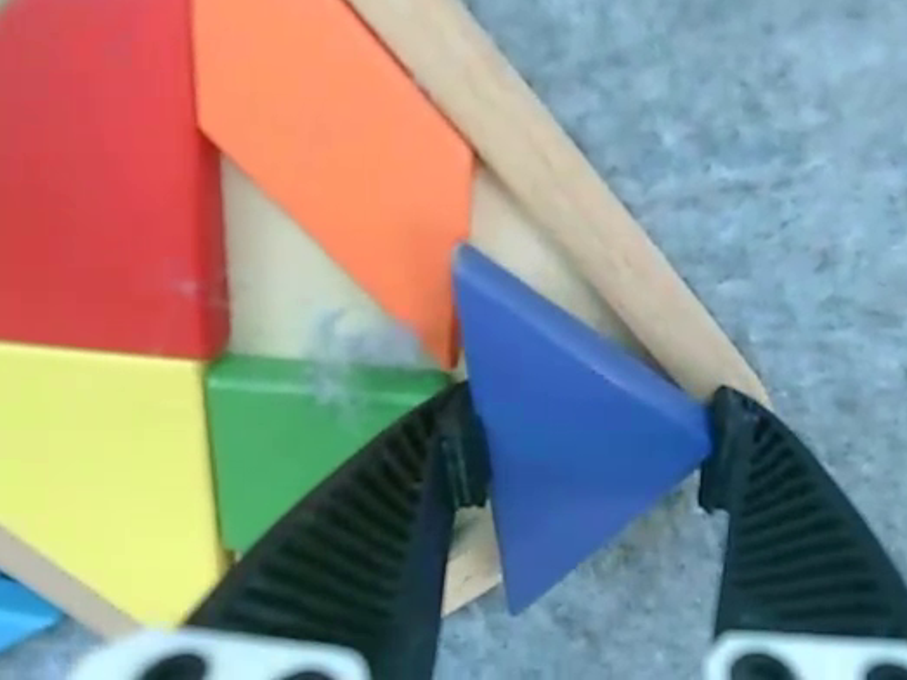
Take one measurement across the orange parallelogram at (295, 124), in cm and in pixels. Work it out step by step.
True span ≈ 2.5 cm
Endpoints: (244, 170), (383, 47)
Span in the image = √((383 - 244)² + (170 - 47)²) = 186 px
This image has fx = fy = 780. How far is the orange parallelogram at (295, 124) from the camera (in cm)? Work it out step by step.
Depth = focal length · true span / span in the image = 780 · 2.5 / 186 = 10.5 cm
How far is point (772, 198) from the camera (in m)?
0.116
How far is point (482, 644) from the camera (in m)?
0.153
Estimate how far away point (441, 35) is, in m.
0.098
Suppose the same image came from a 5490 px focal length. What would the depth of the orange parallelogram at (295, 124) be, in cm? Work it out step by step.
Depth = focal length · true span / span in the image = 5490 · 2.5 / 186 = 73.8 cm
